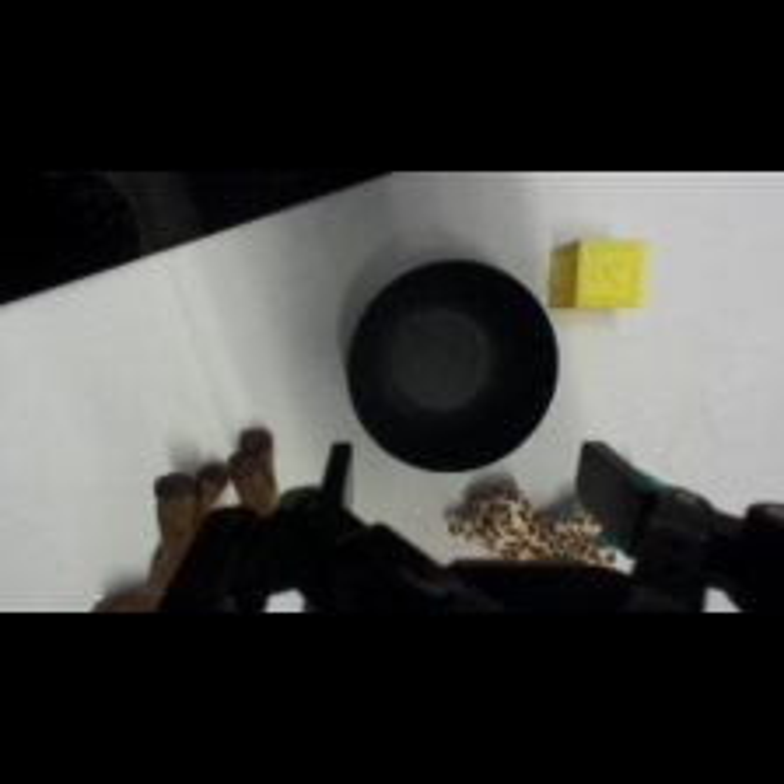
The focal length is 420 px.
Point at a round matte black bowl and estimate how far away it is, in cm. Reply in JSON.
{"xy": [453, 365], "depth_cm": 40.8}
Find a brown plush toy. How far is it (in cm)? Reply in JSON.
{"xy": [183, 502], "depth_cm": 35.6}
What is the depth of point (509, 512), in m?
0.38
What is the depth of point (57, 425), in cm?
39.6
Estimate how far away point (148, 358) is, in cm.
39.2
